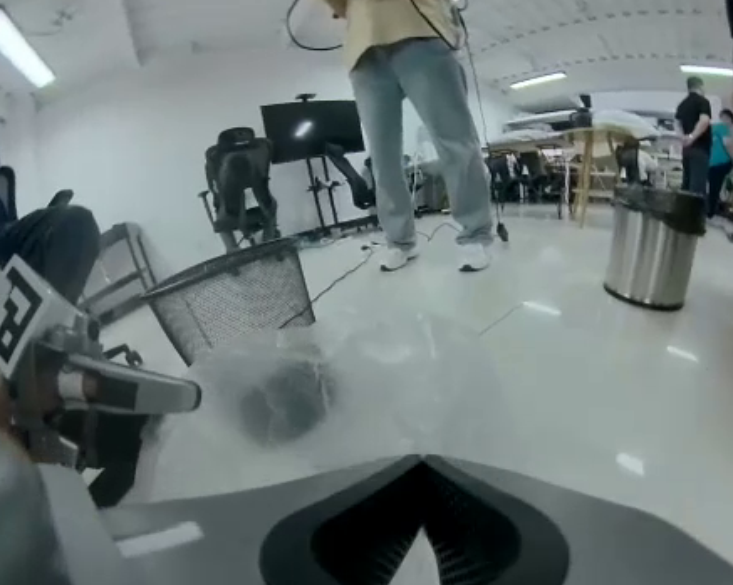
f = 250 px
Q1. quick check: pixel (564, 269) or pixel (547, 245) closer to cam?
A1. pixel (564, 269)

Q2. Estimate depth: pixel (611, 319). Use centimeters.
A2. 41.5

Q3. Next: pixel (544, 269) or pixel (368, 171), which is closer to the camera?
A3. pixel (544, 269)

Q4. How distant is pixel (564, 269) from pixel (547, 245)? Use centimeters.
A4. 42.0

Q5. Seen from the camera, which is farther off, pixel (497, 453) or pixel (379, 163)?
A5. pixel (379, 163)

